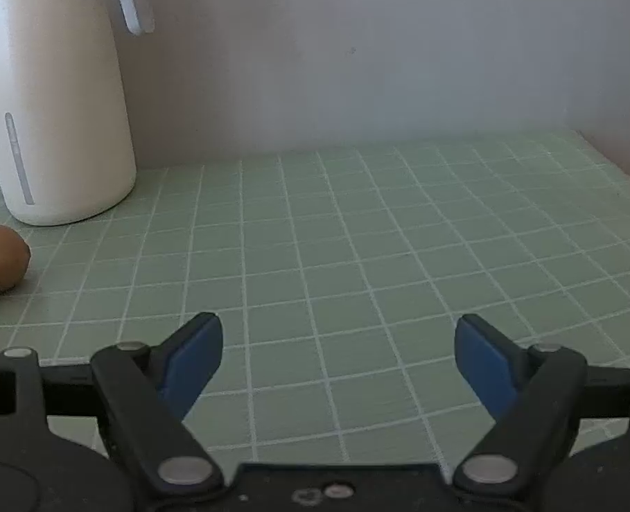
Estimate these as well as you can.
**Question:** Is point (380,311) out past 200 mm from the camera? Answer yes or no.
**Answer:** yes

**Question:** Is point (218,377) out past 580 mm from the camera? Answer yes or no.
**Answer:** no

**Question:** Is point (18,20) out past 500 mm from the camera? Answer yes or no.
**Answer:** no

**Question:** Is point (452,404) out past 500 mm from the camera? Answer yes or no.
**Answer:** no

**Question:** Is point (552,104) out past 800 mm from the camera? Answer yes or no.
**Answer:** no

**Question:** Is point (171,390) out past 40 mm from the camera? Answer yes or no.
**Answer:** yes

